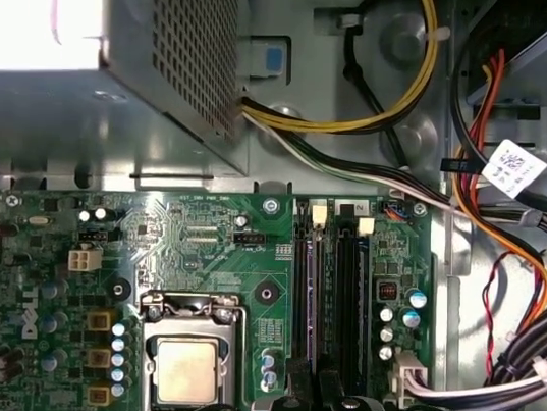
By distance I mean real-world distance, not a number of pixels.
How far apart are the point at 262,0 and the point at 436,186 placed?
13.3 centimetres

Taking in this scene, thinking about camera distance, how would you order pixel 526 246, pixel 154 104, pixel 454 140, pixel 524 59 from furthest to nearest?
pixel 454 140
pixel 526 246
pixel 524 59
pixel 154 104

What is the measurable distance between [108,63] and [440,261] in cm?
18.2

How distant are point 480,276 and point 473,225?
27 mm

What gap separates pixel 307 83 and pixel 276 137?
0.132 ft

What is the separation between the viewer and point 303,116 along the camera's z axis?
210mm

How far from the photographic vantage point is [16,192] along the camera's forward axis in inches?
8.30

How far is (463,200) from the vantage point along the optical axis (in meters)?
0.172

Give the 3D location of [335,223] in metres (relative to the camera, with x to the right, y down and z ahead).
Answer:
(0.030, 0.009, 0.191)

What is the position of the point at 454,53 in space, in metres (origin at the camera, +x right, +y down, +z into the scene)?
(0.091, -0.076, 0.201)

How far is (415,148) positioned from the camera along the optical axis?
204 millimetres

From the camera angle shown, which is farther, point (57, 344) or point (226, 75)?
point (57, 344)

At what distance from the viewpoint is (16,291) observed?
208 millimetres

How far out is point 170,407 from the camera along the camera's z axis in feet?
0.640

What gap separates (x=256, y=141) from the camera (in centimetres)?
21.1

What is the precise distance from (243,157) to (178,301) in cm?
7.8

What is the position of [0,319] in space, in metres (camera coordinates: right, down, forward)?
(-0.139, 0.058, 0.208)

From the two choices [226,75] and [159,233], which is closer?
[226,75]

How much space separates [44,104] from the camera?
8.1cm

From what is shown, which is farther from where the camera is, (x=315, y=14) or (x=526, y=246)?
(x=315, y=14)

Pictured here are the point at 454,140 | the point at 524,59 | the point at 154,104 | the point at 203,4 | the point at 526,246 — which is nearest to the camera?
the point at 154,104

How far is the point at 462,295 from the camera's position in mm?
200

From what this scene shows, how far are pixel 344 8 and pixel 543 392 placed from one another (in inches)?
7.54
